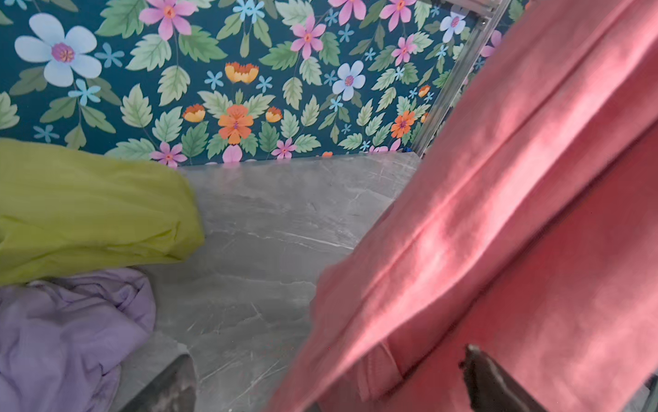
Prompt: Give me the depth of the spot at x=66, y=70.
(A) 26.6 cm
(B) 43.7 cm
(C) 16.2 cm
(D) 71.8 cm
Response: (B) 43.7 cm

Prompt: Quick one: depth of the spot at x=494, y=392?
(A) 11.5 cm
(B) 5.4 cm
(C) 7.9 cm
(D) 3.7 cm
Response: (C) 7.9 cm

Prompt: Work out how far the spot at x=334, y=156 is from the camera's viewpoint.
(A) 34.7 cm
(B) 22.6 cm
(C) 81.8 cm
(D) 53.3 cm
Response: (C) 81.8 cm

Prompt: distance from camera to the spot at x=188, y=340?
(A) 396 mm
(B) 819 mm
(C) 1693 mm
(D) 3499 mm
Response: (A) 396 mm

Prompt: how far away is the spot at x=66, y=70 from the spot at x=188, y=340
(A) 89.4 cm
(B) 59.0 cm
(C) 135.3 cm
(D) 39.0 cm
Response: (D) 39.0 cm

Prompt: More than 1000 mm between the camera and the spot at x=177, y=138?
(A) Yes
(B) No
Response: (B) No

